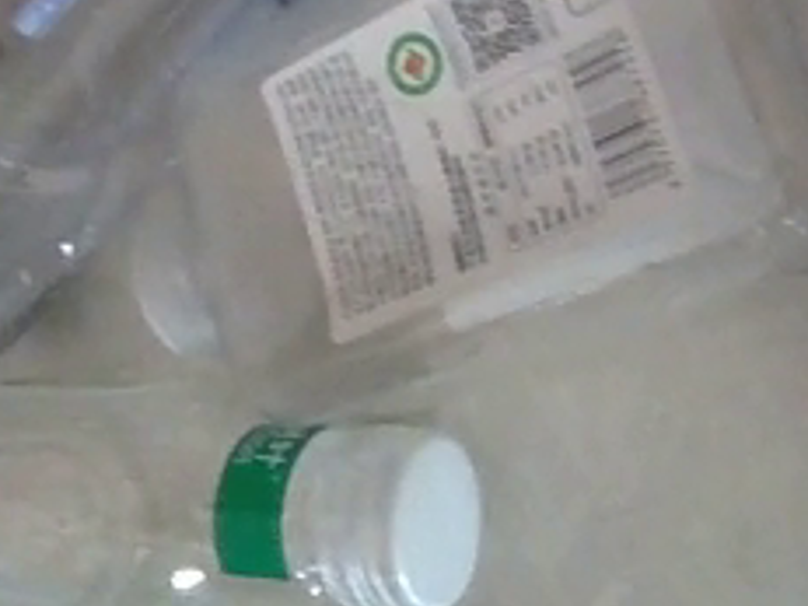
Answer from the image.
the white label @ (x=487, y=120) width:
6 cm
